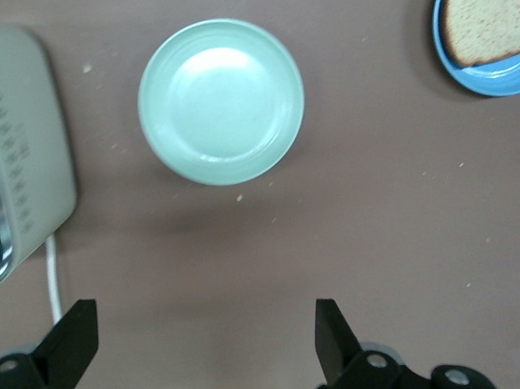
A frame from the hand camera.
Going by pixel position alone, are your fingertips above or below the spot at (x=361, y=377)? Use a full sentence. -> In the camera image, the fingertips are above the spot at (x=361, y=377).
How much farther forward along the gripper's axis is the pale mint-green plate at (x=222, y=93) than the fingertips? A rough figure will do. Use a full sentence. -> The forward offset of the pale mint-green plate at (x=222, y=93) from the gripper's fingertips along the gripper's pointing direction is 31 centimeters.
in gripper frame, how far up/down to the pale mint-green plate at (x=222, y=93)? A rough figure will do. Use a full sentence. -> The up/down offset of the pale mint-green plate at (x=222, y=93) from the tool axis, in the end effector's frame, is 13 centimeters up.
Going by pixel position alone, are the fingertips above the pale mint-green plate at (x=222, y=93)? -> No.
